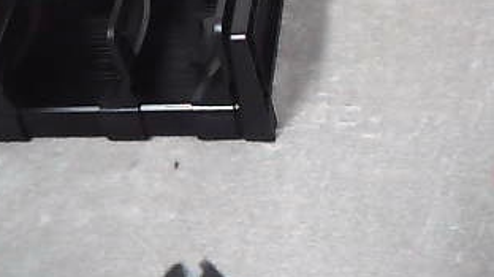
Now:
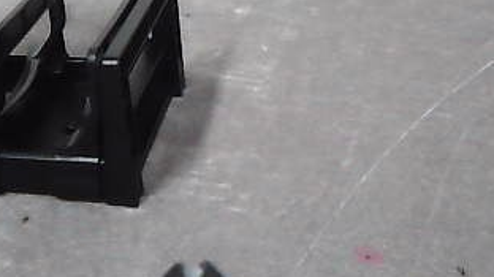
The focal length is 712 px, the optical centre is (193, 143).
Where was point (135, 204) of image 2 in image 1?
[272, 139]
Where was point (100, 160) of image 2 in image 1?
[235, 106]
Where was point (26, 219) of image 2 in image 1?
[176, 164]
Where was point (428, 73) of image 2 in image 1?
out of view
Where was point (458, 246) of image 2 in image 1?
out of view
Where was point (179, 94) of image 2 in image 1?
out of view
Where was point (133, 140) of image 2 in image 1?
[265, 89]
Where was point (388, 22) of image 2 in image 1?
out of view
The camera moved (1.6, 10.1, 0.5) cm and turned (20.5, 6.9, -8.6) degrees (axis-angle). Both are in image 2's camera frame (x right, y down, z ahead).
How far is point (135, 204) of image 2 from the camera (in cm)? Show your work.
Same point in image 1: (272, 139)
Lens distortion: small
Corrected for the turn = (272, 139) rotated by (-20.5, -6.9, 8.6) degrees = (167, 409)
Shift in y = 409 − 204 = 205 px
Pixels from centre = 409 − 143 = 266 px
Depth = (focal length × move down − pixels from centre × move ahead) ÷ shift = (712 × 10.1 − 266 × 0.5) ÷ 205 = (7191.2 − 133) ÷ 205 = 7058.2 ÷ 205 = 34.4 cm
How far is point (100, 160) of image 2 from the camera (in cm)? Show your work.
Same point in image 1: (235, 106)
Lens distortion: small
Corrected for the turn = (235, 106) rotated by (-20.5, -6.9, 8.6) degrees = (134, 368)
Shift in y = 368 − 160 = 208 px
Pixels from centre = 368 − 143 = 225 px
Depth = (focal length × move down − pixels from centre × move ahead) ÷ shift = (712 × 10.1 − 225 × 0.5) ÷ 208 = (7191.2 − 112.5) ÷ 208 = 7078.7 ÷ 208 = 34.0 cm
